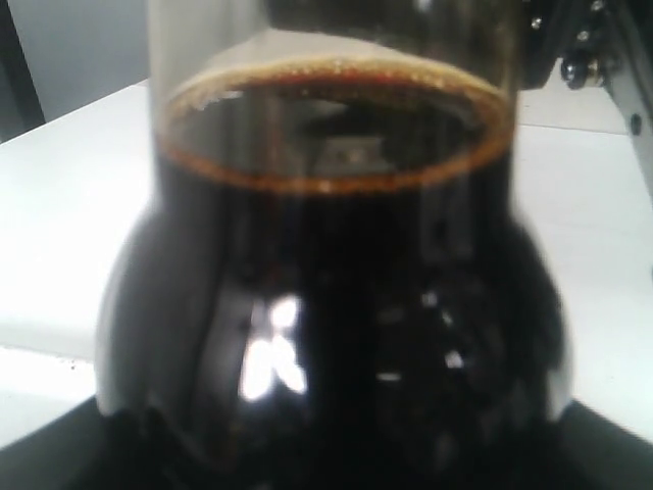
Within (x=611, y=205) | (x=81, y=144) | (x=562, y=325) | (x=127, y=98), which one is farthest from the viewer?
(x=127, y=98)

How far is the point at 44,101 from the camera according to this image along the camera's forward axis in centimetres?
94.0

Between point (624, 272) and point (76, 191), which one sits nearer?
point (624, 272)

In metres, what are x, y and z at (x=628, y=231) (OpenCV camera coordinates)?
(0.217, 0.006, 0.364)

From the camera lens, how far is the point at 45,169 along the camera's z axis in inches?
19.05

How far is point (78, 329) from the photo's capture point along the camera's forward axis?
30.0 centimetres

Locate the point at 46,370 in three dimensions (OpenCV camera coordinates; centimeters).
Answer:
(-14.9, 7.9, 27.1)

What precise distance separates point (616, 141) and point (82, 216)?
503 mm

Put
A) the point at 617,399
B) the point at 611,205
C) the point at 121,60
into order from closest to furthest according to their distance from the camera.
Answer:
the point at 617,399 → the point at 611,205 → the point at 121,60

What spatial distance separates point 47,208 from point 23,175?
0.082 m

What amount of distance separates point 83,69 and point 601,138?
942 millimetres

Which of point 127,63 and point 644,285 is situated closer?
point 644,285

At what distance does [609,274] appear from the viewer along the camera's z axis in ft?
1.060

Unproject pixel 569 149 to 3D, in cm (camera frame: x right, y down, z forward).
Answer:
(24.2, -7.2, 50.1)

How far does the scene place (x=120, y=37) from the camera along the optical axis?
1.097 m

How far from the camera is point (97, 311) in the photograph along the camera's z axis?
31.3 cm

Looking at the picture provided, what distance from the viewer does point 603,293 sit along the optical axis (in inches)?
12.12

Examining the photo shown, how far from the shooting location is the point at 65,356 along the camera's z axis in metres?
0.280

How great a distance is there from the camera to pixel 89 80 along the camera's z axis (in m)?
1.036

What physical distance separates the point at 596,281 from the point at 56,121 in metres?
0.572

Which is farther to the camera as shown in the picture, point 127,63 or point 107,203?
point 127,63

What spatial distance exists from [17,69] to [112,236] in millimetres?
700

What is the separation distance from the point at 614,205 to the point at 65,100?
0.967m
